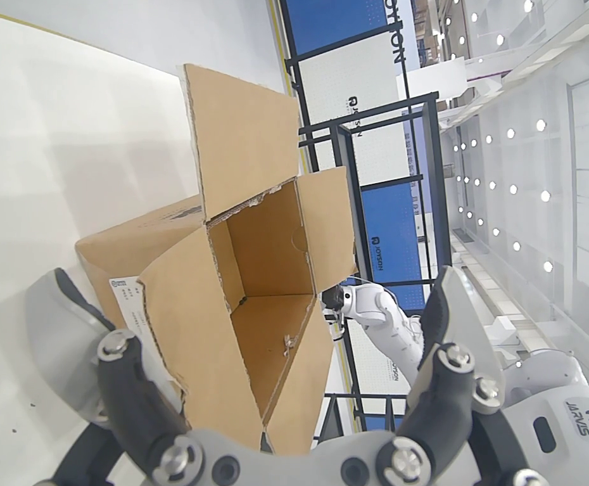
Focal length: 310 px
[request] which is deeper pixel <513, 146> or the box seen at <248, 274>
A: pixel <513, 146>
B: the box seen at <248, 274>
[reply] A: pixel <513, 146>
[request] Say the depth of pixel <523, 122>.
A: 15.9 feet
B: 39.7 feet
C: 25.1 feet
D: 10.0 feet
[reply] A: 15.9 feet
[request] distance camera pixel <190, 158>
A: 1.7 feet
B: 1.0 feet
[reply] A: 1.7 feet
